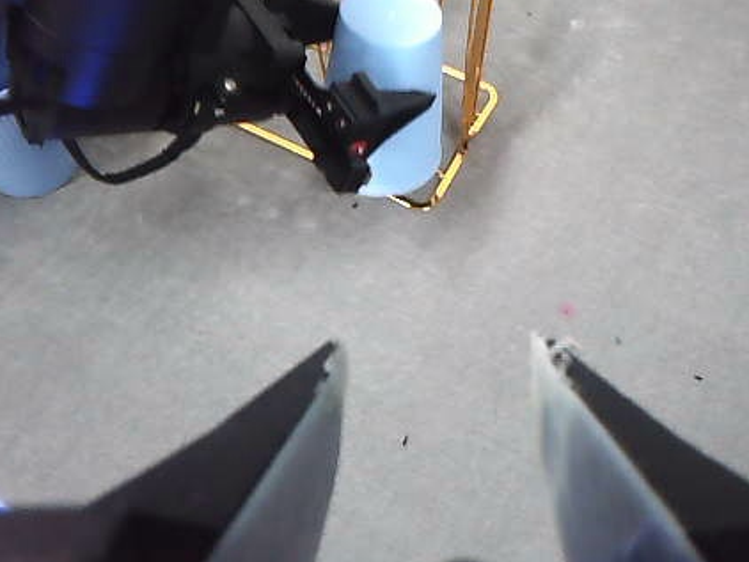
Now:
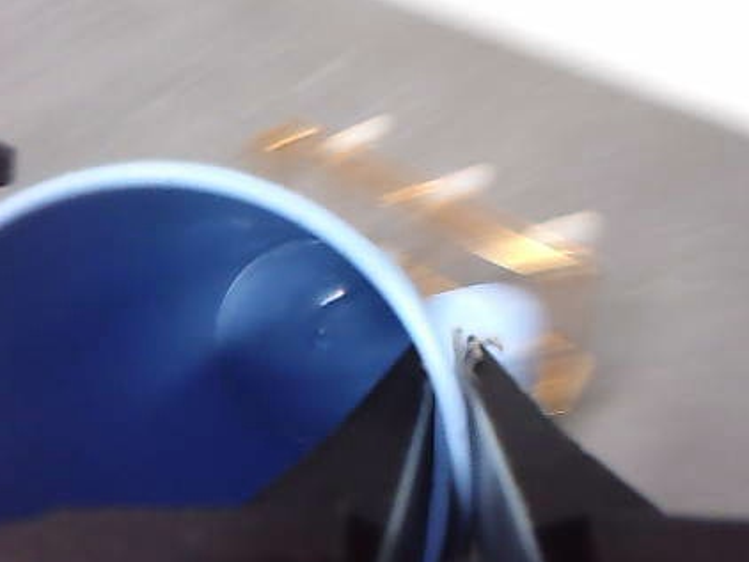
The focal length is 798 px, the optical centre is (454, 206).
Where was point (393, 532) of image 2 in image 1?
on the gripper
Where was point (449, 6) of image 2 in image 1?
out of view
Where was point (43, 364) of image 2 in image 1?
out of view
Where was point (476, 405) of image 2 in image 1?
on the gripper
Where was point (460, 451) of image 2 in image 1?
moved
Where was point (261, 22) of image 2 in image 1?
out of view
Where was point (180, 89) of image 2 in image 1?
out of view
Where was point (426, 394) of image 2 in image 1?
on the gripper
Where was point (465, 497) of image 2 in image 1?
on the gripper
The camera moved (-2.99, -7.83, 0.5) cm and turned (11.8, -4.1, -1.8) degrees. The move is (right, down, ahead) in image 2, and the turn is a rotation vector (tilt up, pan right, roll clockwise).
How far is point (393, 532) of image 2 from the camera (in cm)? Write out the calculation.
Match in image 1: it moves with the camera, so can't triangulate
Depth by eye ≈ 8.2 cm
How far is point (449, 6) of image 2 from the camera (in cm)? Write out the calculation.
Match in image 1: out of view, so can't triangulate
Depth by eye ≈ 93.1 cm
